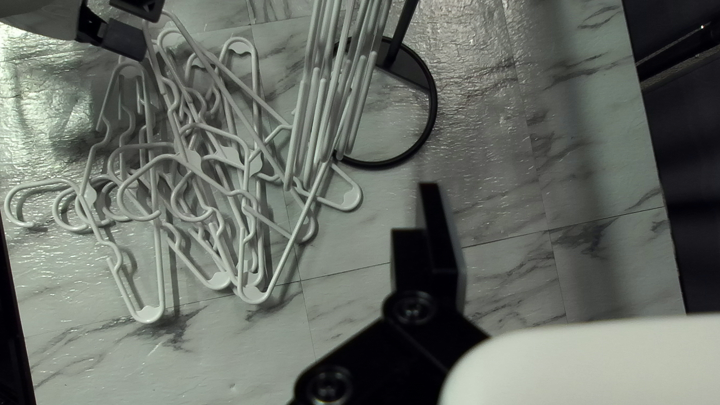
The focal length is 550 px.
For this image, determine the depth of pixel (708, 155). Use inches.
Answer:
Measured from the camera, pixel (708, 155) is 29.5 inches away.
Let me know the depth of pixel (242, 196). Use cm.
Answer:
The distance from the camera to pixel (242, 196) is 63.5 centimeters.
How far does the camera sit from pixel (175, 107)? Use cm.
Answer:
Seen from the camera, pixel (175, 107) lies at a depth of 62.8 centimeters.
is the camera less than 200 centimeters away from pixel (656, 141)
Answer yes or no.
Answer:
yes
